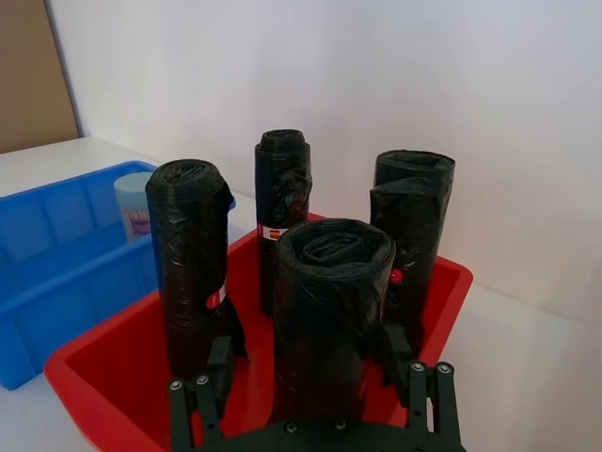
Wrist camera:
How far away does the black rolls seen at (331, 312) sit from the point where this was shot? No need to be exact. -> 13 centimetres
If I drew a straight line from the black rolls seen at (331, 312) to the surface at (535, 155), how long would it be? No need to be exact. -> 28 centimetres
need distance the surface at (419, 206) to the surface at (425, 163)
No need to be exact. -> 3 centimetres
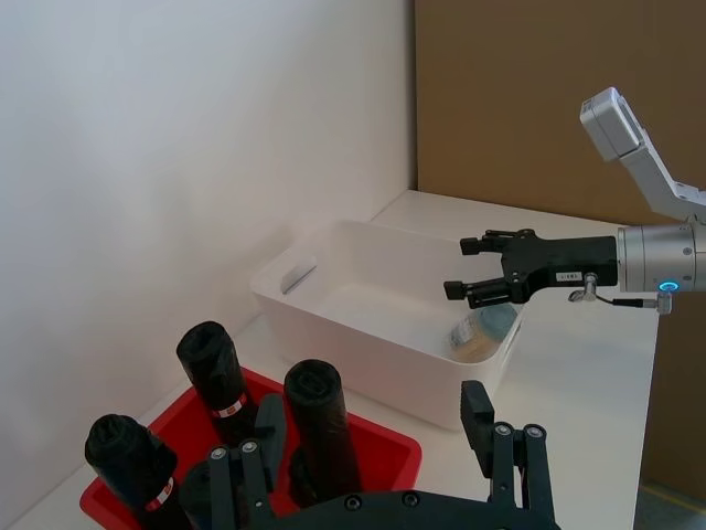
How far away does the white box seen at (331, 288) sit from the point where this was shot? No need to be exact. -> 65 centimetres
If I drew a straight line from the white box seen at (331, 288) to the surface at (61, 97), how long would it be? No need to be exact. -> 40 centimetres
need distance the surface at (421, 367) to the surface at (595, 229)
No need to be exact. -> 54 centimetres
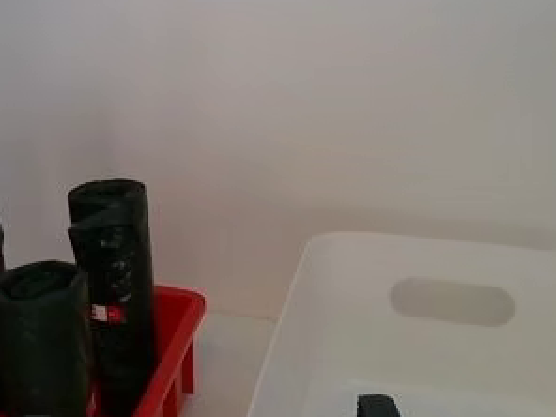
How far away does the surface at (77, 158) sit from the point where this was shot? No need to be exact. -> 59 centimetres
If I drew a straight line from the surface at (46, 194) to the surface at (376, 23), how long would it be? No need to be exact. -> 30 centimetres
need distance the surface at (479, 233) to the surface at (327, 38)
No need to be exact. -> 18 centimetres
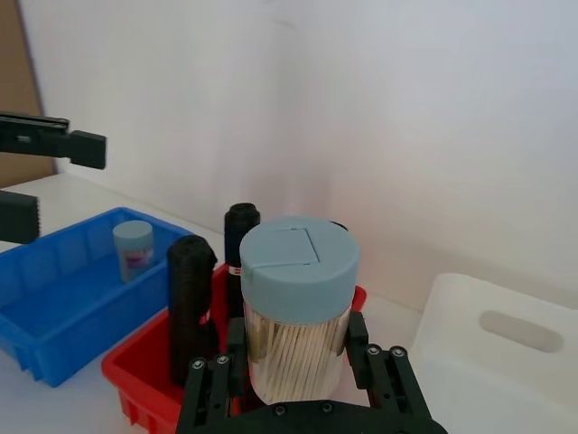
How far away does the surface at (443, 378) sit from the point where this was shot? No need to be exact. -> 40 centimetres
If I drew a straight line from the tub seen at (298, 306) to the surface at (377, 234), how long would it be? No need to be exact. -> 39 centimetres
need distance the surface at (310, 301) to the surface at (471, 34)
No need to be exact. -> 36 centimetres
